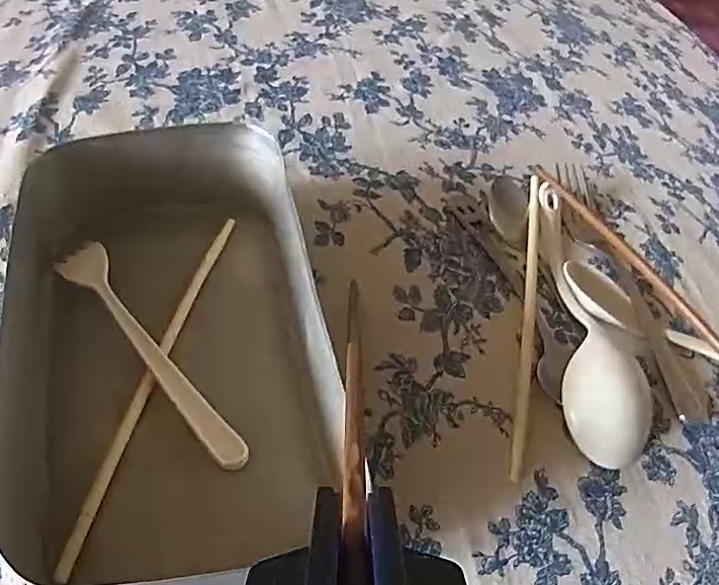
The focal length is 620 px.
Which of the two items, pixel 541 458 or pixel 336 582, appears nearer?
pixel 336 582

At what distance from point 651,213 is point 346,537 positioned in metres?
0.36

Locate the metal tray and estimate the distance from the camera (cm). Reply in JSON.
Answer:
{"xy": [33, 372], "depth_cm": 23.0}

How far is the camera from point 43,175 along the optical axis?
0.26 metres

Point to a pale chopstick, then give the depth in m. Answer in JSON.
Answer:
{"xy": [145, 393], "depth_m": 0.245}

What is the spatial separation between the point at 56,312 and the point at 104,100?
183 mm

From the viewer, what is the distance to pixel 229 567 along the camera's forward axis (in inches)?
8.22

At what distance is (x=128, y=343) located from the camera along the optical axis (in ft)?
0.86

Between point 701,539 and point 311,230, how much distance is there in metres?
0.25

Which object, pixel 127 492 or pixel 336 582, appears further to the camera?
pixel 127 492

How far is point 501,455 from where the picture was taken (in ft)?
0.84

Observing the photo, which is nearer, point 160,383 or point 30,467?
point 30,467

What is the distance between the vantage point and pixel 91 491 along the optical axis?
0.705 ft

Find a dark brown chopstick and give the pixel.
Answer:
(352,393)

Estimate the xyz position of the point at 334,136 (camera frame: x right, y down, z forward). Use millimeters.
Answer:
(-16, -98, 380)

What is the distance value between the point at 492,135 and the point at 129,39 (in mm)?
286

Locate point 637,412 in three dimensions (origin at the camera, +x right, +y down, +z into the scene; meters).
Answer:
(0.124, 0.051, 0.254)

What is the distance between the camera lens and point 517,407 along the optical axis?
10.56 inches

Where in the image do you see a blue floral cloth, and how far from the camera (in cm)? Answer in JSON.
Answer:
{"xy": [458, 69], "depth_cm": 46.2}

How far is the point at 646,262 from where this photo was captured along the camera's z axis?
0.34m

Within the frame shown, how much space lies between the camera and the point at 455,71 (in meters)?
0.46
